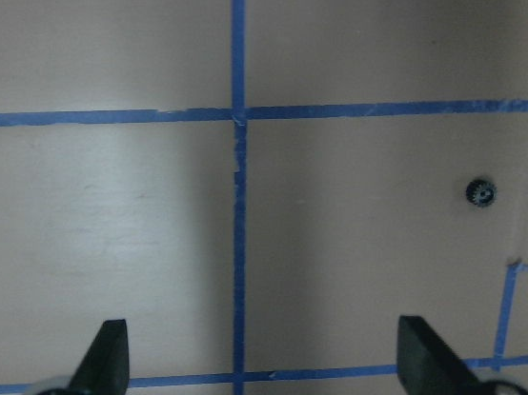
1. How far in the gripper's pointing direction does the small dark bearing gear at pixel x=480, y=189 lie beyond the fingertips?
about 20.9 cm
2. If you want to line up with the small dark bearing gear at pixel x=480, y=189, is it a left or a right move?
right
